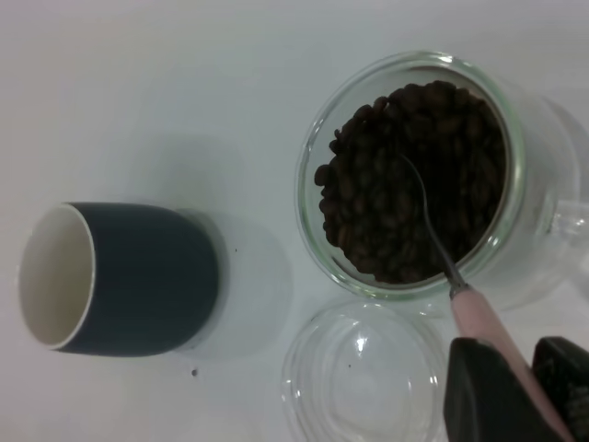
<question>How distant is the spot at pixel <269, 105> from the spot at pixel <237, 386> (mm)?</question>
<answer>168 mm.</answer>
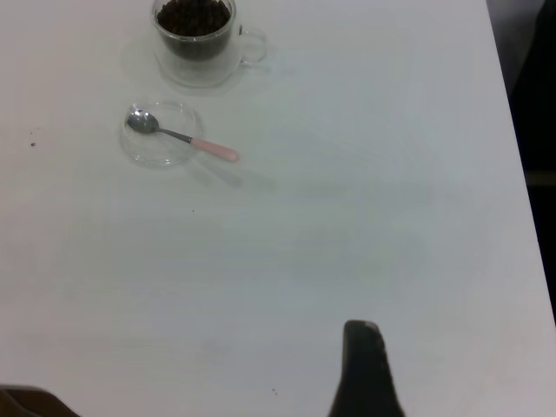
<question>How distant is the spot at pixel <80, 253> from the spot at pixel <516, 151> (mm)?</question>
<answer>442 mm.</answer>
